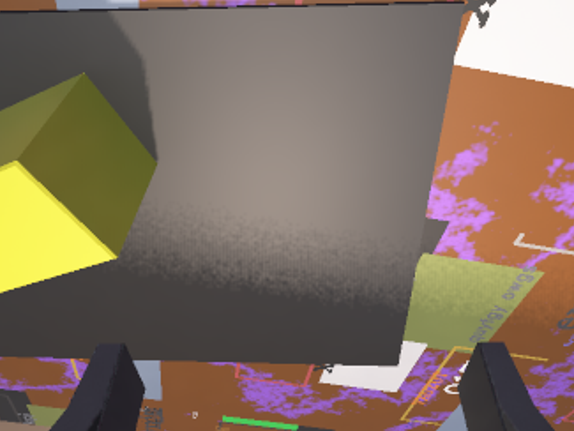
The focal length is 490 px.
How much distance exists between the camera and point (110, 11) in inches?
7.23

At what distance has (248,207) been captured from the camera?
249 mm

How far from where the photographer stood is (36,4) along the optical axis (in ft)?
0.61

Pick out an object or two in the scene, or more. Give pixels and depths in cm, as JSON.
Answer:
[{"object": "block", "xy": [9, 198], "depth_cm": 17.0}]

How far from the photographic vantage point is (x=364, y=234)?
0.26m

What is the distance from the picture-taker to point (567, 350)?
0.32 meters

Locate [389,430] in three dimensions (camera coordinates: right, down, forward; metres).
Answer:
(0.090, 0.188, 0.428)

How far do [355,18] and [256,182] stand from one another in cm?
9.1

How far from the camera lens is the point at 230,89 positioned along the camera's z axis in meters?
0.20

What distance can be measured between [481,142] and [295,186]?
87 millimetres

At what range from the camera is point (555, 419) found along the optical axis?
393mm

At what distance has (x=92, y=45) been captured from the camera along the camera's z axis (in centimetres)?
19.4

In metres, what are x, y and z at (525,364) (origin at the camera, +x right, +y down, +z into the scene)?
(0.168, 0.105, 0.338)
